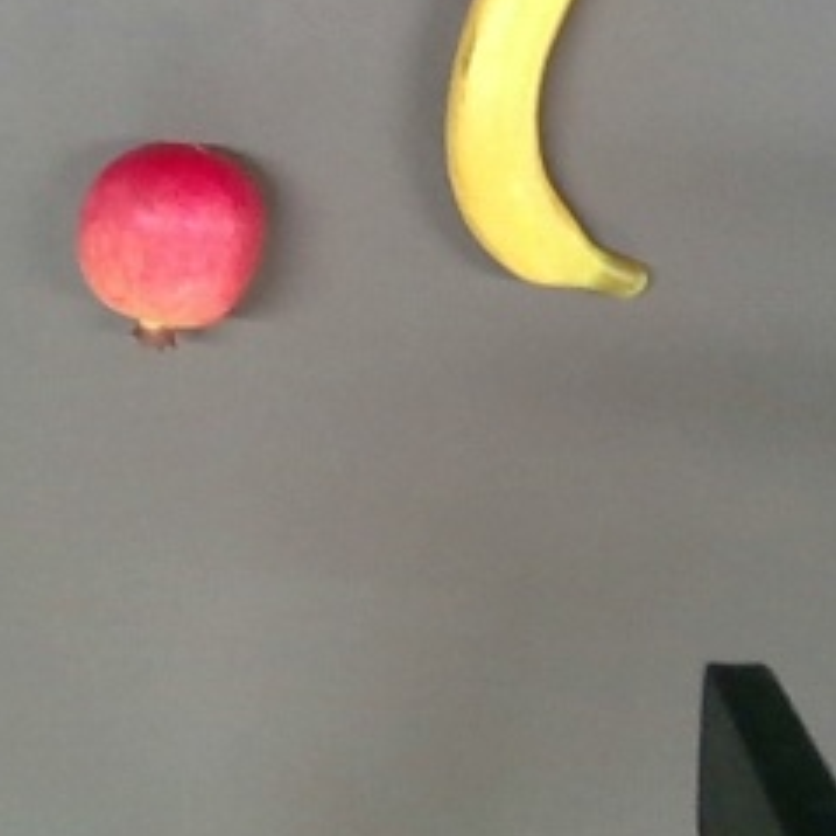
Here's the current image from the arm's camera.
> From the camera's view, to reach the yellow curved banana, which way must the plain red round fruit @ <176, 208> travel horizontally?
Right
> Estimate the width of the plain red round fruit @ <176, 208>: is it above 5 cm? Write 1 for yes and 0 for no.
1
